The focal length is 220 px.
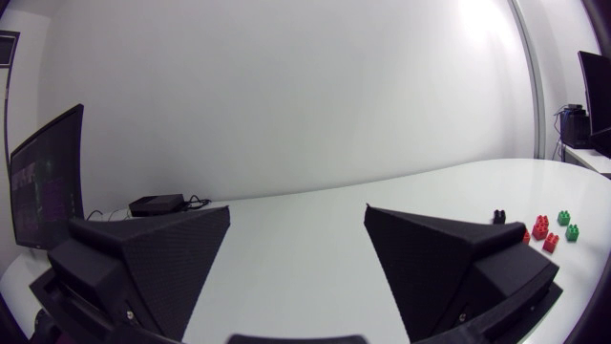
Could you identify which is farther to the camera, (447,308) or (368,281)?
(368,281)

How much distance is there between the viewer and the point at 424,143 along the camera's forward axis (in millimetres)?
755

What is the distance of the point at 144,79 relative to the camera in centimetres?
73.0

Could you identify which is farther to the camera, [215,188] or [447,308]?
[215,188]

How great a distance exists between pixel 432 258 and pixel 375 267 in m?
0.324

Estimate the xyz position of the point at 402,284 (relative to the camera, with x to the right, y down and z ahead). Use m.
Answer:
(0.044, 0.053, 0.069)

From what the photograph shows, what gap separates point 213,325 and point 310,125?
659 mm

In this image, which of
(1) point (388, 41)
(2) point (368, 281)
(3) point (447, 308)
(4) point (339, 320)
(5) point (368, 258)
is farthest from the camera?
(1) point (388, 41)

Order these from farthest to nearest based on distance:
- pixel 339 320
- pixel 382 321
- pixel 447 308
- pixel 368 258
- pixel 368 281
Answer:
pixel 368 258, pixel 368 281, pixel 339 320, pixel 382 321, pixel 447 308

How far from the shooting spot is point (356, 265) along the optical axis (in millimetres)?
338

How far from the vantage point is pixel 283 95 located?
0.739 metres

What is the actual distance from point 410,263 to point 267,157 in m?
0.728

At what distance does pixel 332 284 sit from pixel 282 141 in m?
0.543

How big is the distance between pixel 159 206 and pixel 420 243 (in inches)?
33.19

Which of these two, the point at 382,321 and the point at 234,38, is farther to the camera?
the point at 234,38

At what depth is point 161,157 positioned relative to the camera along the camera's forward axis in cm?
78.9

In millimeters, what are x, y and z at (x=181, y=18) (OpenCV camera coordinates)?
(-472, -569, 681)

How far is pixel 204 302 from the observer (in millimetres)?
276

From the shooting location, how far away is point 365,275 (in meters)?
0.304

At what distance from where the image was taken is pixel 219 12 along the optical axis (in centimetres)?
68.0

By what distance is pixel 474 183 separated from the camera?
0.525 meters

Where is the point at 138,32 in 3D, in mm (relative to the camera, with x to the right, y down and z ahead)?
(-723, -570, 685)

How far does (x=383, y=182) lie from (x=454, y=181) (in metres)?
0.271
